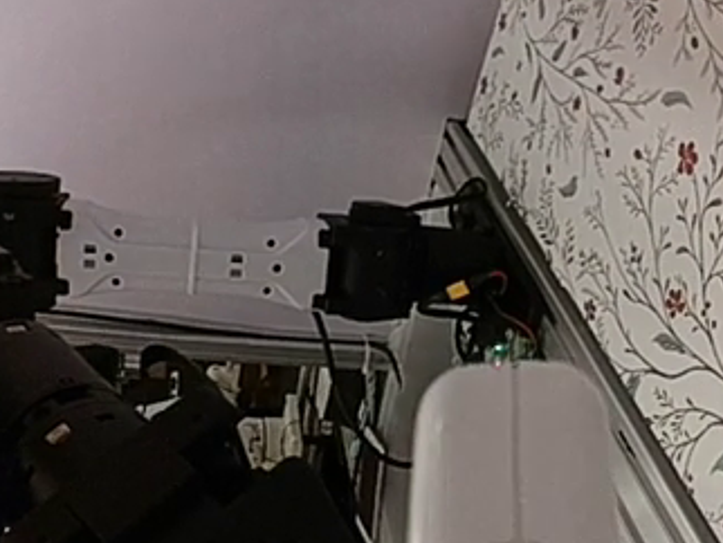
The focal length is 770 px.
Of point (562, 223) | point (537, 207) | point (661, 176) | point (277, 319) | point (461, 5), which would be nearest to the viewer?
point (661, 176)

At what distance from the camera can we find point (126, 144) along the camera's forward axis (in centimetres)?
76.5

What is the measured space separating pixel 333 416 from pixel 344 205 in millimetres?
398

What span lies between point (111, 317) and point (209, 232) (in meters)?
0.38

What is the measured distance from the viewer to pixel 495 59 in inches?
26.31

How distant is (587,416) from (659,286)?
365mm

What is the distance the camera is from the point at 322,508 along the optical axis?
160 mm

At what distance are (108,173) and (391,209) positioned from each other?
1.187 feet

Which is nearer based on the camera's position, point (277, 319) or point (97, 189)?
point (97, 189)

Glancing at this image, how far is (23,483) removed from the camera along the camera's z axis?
7.39 inches

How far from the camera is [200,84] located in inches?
29.08

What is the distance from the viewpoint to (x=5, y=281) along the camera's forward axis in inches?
9.97

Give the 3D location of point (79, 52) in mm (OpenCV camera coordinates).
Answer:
(-282, -208, 703)

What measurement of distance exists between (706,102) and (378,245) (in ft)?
0.87

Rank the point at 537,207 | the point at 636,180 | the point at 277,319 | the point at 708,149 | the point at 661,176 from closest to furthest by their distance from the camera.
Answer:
the point at 708,149, the point at 661,176, the point at 636,180, the point at 537,207, the point at 277,319

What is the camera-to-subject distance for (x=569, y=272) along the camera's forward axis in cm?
50.2

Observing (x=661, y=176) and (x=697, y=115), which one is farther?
(x=661, y=176)

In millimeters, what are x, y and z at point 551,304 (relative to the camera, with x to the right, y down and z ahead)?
(131, 23, 522)

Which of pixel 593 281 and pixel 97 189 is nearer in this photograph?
pixel 593 281

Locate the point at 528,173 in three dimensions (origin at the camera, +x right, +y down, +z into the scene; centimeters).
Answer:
(12.8, -7.5, 57.8)

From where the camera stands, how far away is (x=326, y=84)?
2.462ft

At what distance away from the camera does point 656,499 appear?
1.239 ft

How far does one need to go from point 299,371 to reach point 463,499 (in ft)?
4.84
